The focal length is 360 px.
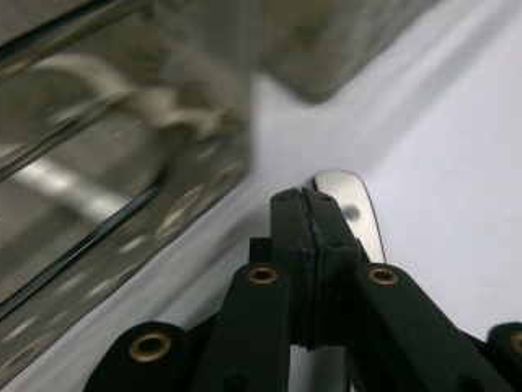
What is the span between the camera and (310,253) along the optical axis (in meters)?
0.074

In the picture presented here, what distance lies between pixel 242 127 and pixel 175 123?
27mm

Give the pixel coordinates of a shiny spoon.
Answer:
(351,214)

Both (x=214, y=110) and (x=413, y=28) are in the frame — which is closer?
(x=214, y=110)

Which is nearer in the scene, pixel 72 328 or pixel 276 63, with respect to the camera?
pixel 72 328

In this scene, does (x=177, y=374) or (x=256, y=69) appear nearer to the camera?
(x=177, y=374)

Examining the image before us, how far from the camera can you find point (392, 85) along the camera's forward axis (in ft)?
0.468

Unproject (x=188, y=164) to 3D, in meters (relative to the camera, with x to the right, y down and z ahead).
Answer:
(-0.019, -0.008, 0.091)

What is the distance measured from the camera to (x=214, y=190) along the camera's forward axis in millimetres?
112

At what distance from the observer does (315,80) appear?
12.9cm

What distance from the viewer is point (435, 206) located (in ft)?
0.394

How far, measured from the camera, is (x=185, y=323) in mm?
106

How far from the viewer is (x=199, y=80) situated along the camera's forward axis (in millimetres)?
73

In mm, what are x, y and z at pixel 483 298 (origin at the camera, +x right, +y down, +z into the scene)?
(69, 32, 107)

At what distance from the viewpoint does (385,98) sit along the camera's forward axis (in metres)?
0.140

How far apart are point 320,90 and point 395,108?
31 millimetres

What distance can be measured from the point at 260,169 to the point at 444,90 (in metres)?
0.083

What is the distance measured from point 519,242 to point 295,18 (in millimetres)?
103
